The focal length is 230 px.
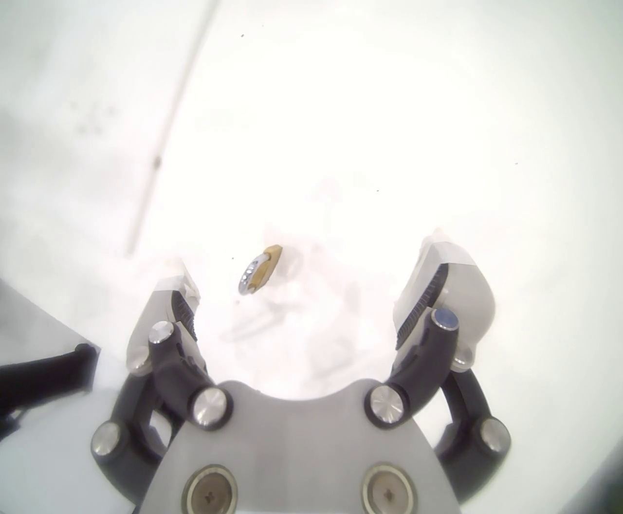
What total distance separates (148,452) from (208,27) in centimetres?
32.4

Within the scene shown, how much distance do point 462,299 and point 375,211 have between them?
0.487ft

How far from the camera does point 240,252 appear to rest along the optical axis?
0.24 metres

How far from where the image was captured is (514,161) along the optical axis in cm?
19.4

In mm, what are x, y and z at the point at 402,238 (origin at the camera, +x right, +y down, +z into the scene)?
(90, -6, 215)

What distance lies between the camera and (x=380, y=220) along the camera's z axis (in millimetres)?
217

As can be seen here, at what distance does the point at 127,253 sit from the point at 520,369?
426 millimetres

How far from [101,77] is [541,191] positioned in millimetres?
459

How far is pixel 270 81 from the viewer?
0.22 metres

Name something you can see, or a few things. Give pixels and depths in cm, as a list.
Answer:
- padlock [260,270]: 19.2 cm

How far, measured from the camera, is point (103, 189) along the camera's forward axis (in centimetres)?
25.5

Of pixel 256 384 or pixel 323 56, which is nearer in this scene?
pixel 323 56

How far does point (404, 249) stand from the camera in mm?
216

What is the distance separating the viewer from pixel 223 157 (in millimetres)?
234

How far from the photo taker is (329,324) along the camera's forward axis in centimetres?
23.4

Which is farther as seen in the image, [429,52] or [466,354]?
[429,52]

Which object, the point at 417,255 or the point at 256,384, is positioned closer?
the point at 417,255

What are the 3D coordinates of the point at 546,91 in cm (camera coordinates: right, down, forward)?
(21.3, -13.5, 18.3)
